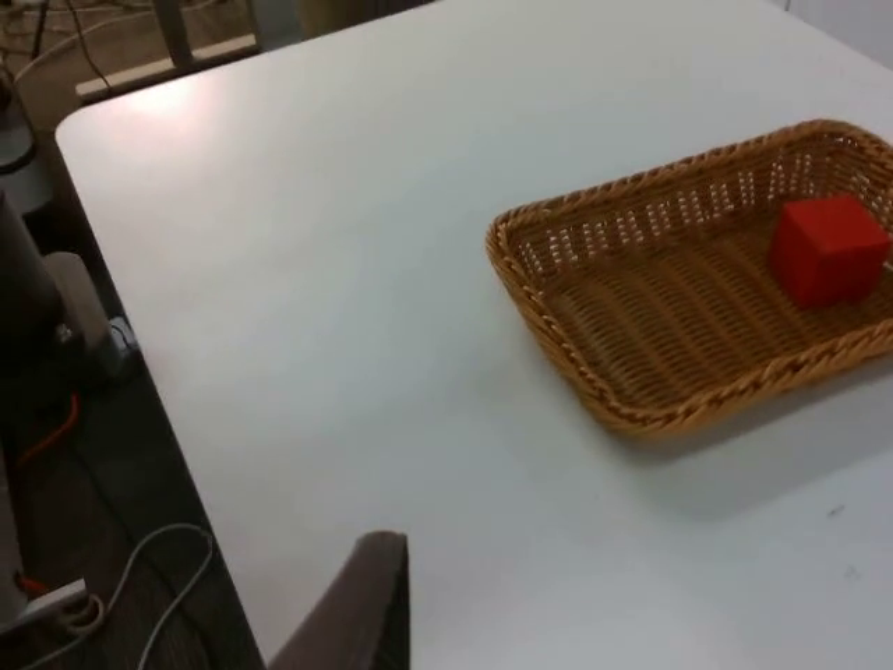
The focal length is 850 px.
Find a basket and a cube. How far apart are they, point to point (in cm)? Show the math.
Basket: pixel (656, 314), depth ≈ 57.3 cm
Cube: pixel (830, 250), depth ≈ 53.0 cm
Difference across the image ≈ 10.3 cm
Depth difference = 57.3 - 53.0 = 4.3 cm
Straight-line distance = √(difference across the image² + depth difference²) = √(10.3² + 4.3²) = 11.2 cm
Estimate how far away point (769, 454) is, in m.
0.511
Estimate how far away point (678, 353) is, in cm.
55.0
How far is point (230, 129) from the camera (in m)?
0.768
